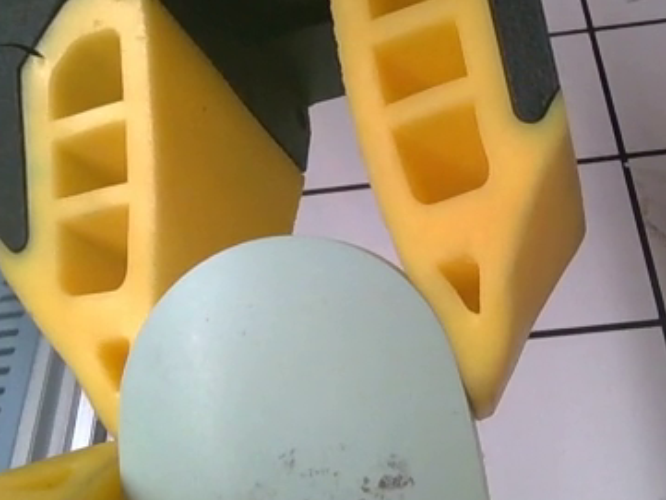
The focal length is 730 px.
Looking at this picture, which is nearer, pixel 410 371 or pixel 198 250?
pixel 410 371

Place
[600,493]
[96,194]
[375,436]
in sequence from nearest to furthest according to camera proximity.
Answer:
[375,436] < [96,194] < [600,493]

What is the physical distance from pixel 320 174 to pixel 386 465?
0.358 metres

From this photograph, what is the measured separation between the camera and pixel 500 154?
8.2 cm

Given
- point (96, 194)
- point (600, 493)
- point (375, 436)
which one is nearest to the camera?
point (375, 436)

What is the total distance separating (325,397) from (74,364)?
0.038m

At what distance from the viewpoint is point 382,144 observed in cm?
8.7

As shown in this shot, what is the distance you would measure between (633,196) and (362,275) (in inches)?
13.09

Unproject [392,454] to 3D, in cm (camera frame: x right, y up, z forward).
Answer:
(0.6, -2.2, 7.8)

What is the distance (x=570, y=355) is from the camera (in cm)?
34.1

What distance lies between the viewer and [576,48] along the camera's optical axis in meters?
0.432

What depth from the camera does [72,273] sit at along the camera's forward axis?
0.329 ft

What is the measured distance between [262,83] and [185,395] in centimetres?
6.8

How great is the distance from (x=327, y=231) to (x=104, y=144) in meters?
0.308

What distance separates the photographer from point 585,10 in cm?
44.7

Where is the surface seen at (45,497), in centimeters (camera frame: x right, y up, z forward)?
(-3.0, -2.6, 8.0)

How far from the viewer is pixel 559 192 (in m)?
0.085

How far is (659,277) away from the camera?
349 millimetres

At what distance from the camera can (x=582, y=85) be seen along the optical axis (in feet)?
1.368

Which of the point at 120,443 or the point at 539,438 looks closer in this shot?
the point at 120,443

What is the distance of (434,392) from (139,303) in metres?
0.040

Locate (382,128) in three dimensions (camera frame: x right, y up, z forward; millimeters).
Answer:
(6, 15, 87)

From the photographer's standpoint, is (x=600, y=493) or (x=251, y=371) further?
(x=600, y=493)
